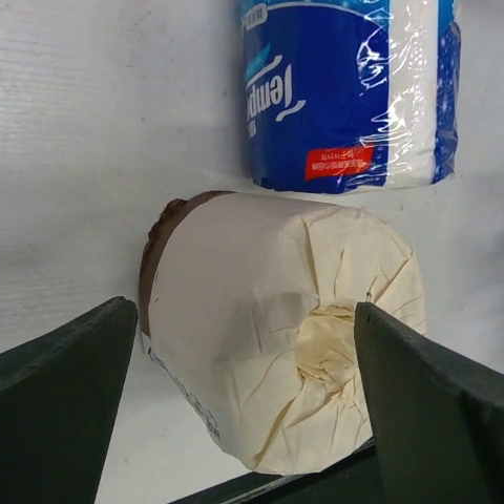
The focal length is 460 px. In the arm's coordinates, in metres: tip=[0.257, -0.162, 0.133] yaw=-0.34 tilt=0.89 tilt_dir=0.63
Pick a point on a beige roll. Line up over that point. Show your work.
Beige roll: at (268, 265)
Going straight down, the gripper lands at: (122, 252)
Error right in the image ≈ 0.018 m
Error up in the image ≈ 0.011 m, ignoring height (the point only appears below the landing spot because of the viewpoint)
Image right, in the arm's axes = (cos(yaw), sin(yaw)) = (cos(-0.34), sin(-0.34)) = (0.943, -0.333)
Image up, in the arm's axes = (-sin(yaw), cos(yaw)) = (0.333, 0.943)
Move = error right * image right + error up * image up = 0.018 * (0.943, -0.333) + 0.011 * (0.333, 0.943) = (0.021, 0.004) m
New position = tip + move = (0.257, -0.162) + (0.021, 0.004) = (0.278, -0.158) m
Length of the move = sqrt(0.021^2 + 0.004^2) = 0.021 m
Lined up before moving (within 0.02 m)? 0.021 >= 0.02, so no
